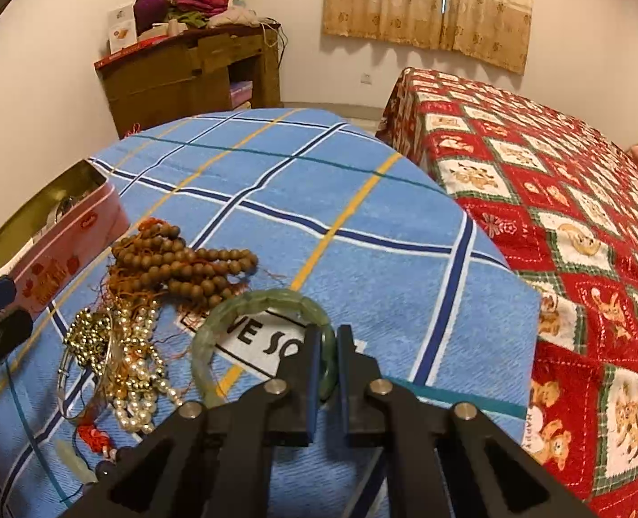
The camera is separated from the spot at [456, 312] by 11.2 cm.
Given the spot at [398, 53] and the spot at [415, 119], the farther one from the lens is the spot at [398, 53].
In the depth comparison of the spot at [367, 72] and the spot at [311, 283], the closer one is the spot at [311, 283].
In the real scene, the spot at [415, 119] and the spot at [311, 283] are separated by 55.4 cm, point to point.
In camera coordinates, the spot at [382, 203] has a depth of 18.8 cm.
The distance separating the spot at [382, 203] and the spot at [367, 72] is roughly 206.6 cm.
